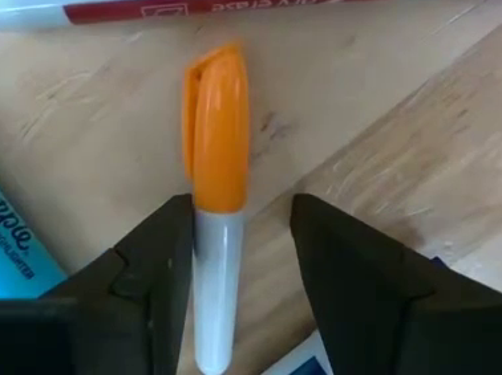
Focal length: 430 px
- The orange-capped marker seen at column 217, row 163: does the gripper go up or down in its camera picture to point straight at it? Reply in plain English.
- It has to go up to point at the orange-capped marker seen at column 217, row 163.
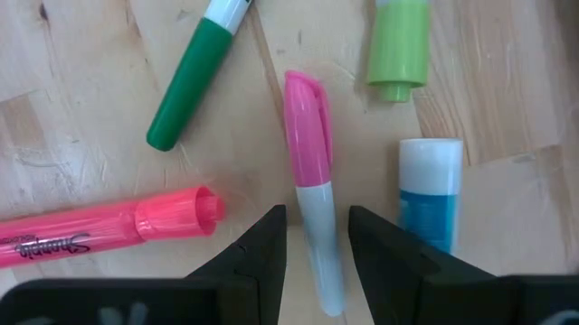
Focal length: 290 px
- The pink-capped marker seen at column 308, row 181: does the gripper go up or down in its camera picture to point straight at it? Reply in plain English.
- It has to go up to point at the pink-capped marker seen at column 308, row 181.
